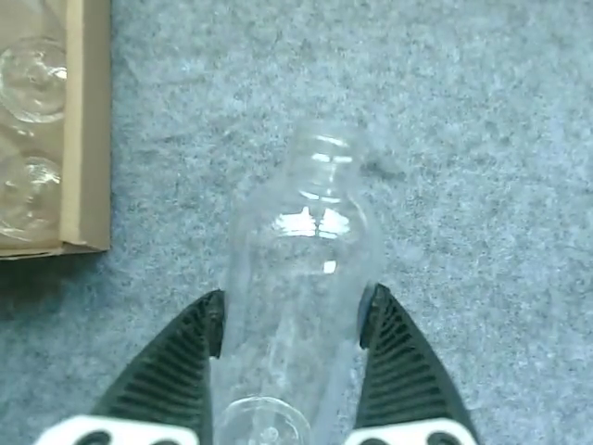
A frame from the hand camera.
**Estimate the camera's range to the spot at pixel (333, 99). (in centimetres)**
19 centimetres

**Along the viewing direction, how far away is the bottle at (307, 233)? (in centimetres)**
16 centimetres

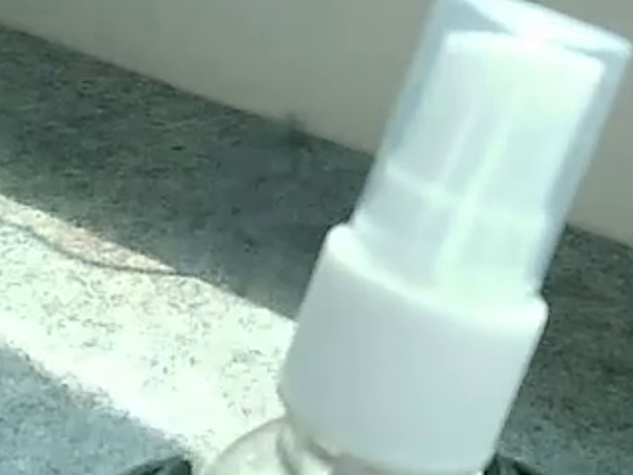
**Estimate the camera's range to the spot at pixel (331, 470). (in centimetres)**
9 centimetres

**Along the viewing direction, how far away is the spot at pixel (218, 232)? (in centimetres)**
30 centimetres

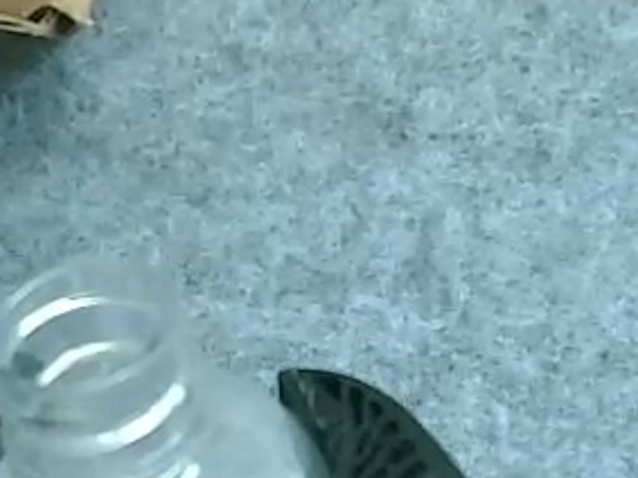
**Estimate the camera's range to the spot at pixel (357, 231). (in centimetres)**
20 centimetres

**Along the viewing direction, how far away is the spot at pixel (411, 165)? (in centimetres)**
20 centimetres

